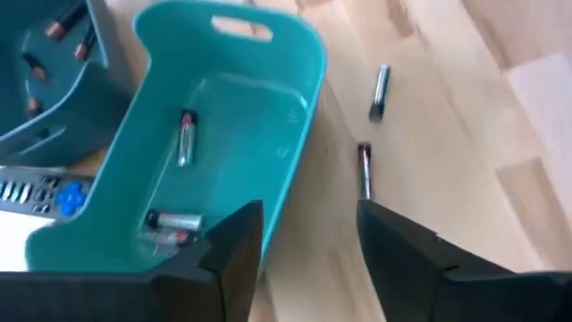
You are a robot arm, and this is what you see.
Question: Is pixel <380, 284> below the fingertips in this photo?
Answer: yes

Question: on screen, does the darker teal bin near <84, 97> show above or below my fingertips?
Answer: above

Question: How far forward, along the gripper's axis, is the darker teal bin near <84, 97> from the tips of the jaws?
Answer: 11.2 cm

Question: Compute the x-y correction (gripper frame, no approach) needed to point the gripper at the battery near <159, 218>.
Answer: left by 11.8 cm, down by 7.0 cm

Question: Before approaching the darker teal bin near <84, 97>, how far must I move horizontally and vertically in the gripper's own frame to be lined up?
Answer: left by 15.6 cm, up by 3.0 cm

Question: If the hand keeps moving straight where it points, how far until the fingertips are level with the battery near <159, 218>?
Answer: 11.5 cm

